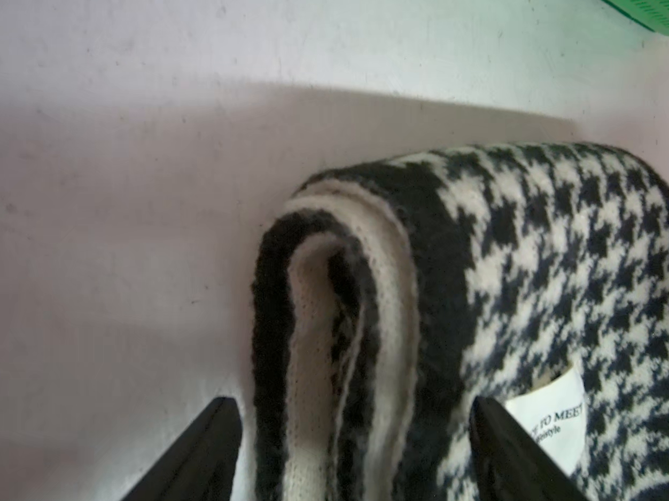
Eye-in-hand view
Query: Left/right offset of the black-and-white houndstooth scarf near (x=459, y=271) with respect to the end effector? In cm, please.
Result: right: 2.9
Query: The black-and-white houndstooth scarf - up or down from the tool axis in the wrist image?
Result: up
Query: Can you confirm the white label lies to the right of the end effector?
Result: Yes.
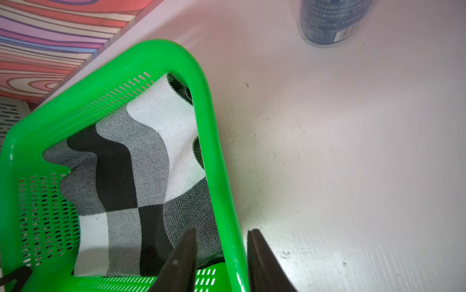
Query: Left/right offset of the houndstooth cloth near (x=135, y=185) with respect to the end effector? In cm, please.
Result: left: 13.6
Query: Can you confirm the basket near (x=39, y=220) lies to the right of the end effector?
Result: No.
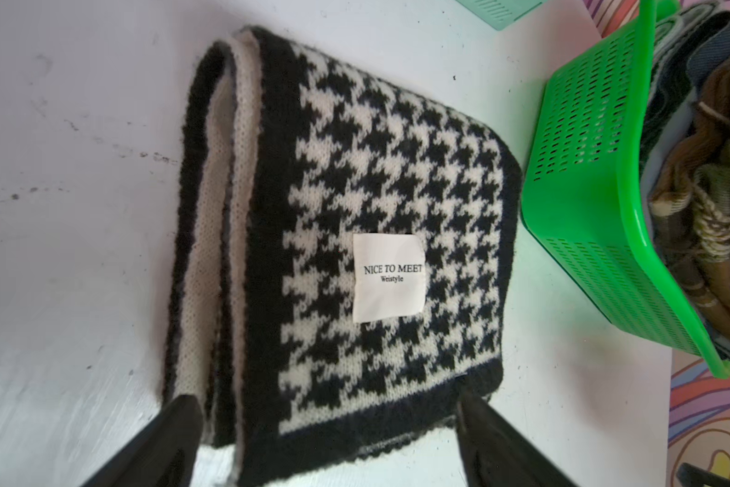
Query: Left/right offset of the basket near (x=580, y=194) with respect to the end effector? In cm, please.
Result: right: 21.1
Query: Can you confirm the white label lies to the right of the end effector?
Result: Yes.
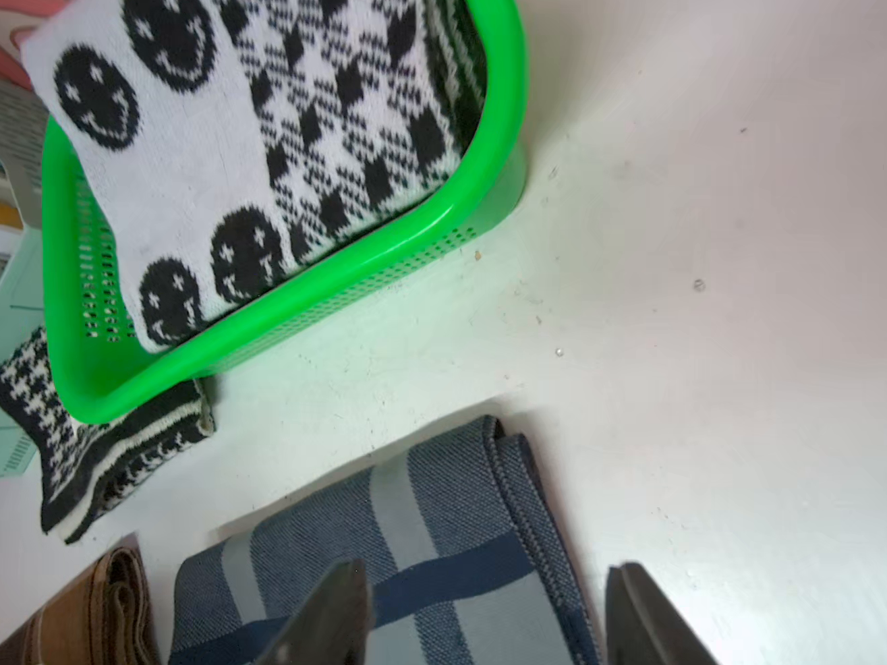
Query: Left/right offset of the basket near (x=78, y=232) with respect to the end effector? In cm, please.
Result: left: 32.4
